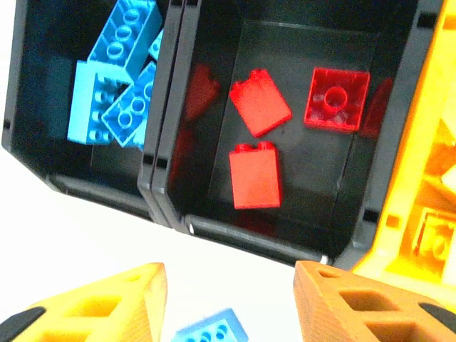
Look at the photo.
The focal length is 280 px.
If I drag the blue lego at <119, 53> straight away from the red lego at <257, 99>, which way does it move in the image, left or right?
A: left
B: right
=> A
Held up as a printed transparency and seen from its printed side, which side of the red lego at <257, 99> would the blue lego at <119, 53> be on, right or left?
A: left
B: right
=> A
